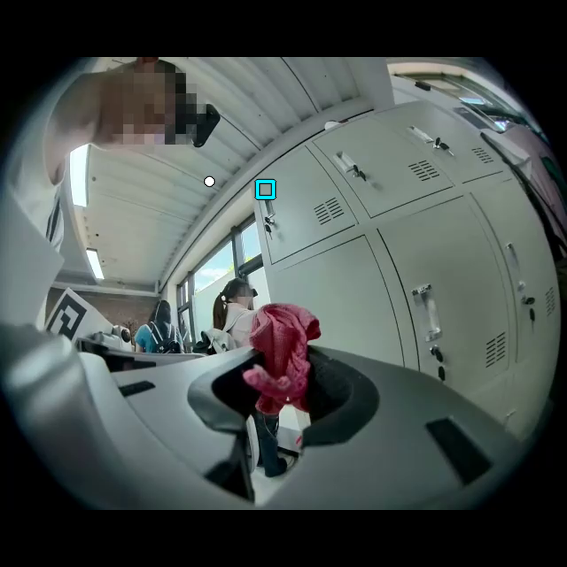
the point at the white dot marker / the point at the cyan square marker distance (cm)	130.6
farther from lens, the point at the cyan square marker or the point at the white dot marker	point at the white dot marker
